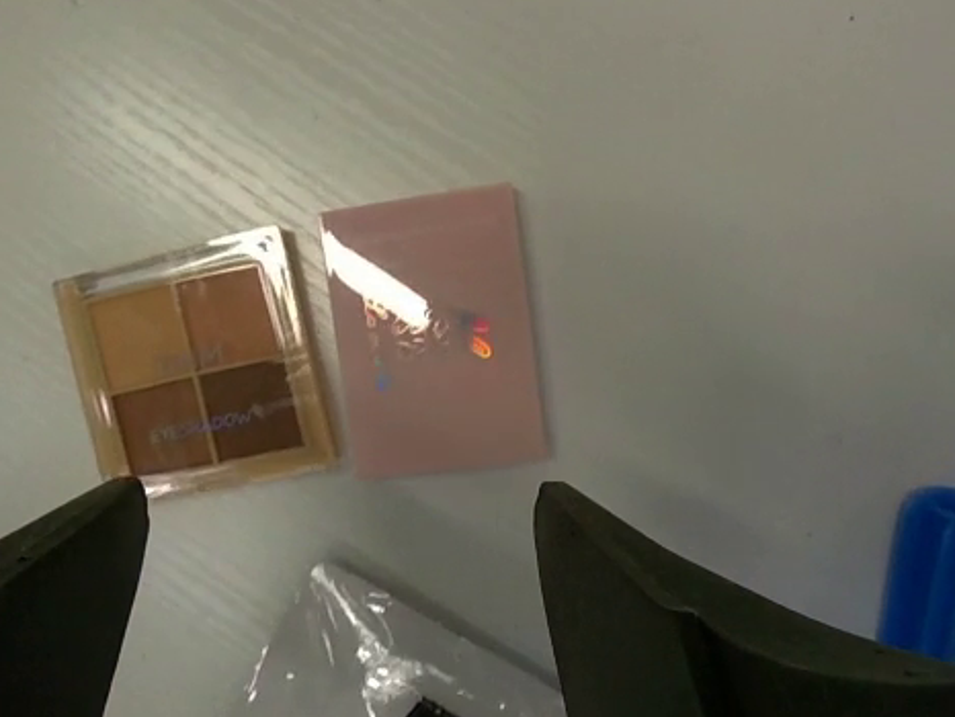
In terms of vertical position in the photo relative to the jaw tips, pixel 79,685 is further down.
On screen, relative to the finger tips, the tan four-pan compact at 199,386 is higher.
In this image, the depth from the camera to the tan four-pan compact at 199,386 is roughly 22.7 cm.
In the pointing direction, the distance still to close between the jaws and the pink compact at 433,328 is 7.1 cm.
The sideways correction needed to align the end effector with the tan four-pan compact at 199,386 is 4.2 cm to the left.
